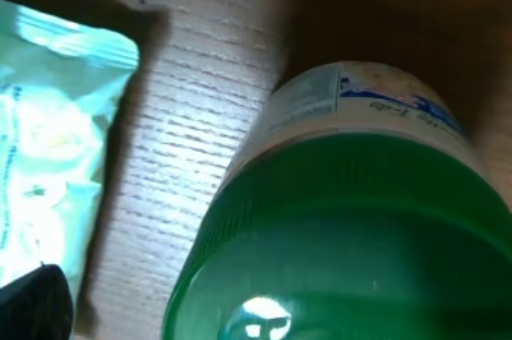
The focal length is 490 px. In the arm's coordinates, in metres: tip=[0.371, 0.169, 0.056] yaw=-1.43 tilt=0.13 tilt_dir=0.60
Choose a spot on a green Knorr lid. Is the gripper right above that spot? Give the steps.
Green Knorr lid: at (363, 292)
Spot straight below the gripper: (309, 304)
Error right in the picture ≈ 0.009 m
Error up in the picture ≈ 0.016 m
Picture right, in the arm's axes = (cos(yaw), sin(yaw)) = (cos(-1.43), sin(-1.43)) = (0.140, -0.990)
Picture up, in the arm's axes = (-sin(yaw), cos(yaw)) = (0.990, 0.140)
Move = error right · picture right + error up · picture up = 0.009 · (0.140, -0.990) + 0.016 · (0.990, 0.140) = (0.017, -0.007) m
Goal = tip + move = (0.371, 0.169) + (0.017, -0.007) = (0.388, 0.162) m
Distance to move = √(0.017² + (-0.007)²) = 0.018 m
Lined up (within 0.02 m)? 0.018 < 0.02, so yes
